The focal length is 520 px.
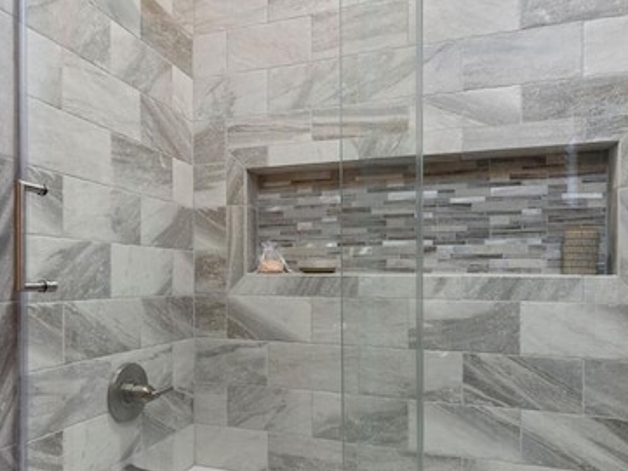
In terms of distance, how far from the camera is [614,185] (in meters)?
1.54

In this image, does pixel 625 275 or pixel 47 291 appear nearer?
pixel 47 291

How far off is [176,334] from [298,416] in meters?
0.50

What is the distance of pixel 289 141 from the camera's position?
71.0 inches

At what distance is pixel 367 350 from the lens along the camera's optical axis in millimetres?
1105

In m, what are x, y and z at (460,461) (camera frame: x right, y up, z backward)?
(0.44, -0.69, -1.55)

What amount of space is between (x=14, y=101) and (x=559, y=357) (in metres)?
1.56

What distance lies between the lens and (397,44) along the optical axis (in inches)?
47.3

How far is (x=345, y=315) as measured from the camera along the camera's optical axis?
1.19m

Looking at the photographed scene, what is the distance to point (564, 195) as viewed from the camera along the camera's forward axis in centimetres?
162

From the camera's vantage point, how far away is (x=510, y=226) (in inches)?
65.2

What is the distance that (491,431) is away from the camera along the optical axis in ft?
5.04

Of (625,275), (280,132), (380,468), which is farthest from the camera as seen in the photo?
(280,132)

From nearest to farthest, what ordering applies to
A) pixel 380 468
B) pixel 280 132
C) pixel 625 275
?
pixel 380 468
pixel 625 275
pixel 280 132

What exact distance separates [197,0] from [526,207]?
1.33m

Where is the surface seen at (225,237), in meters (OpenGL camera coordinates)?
(-0.32, -0.01, -1.83)

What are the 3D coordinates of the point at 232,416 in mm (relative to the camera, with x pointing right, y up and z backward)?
(-293, -646, -1771)

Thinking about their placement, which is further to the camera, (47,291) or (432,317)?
(432,317)

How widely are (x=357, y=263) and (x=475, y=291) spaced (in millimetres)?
566

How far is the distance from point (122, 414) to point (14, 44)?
3.29 ft

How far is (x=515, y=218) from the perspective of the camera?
1.66 meters

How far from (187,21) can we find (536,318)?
4.98 feet

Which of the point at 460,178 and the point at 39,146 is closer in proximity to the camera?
the point at 39,146
